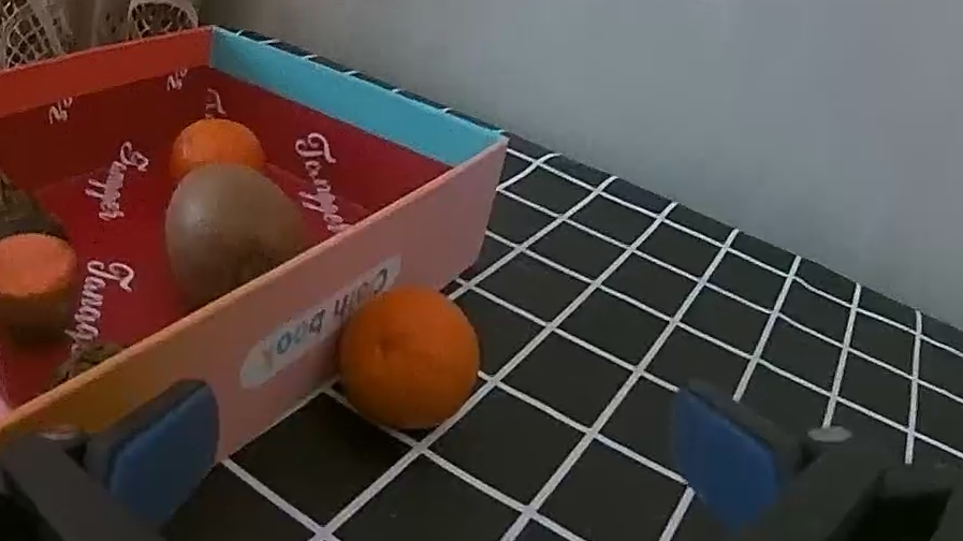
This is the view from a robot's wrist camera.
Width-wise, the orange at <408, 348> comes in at 1.7 inches.
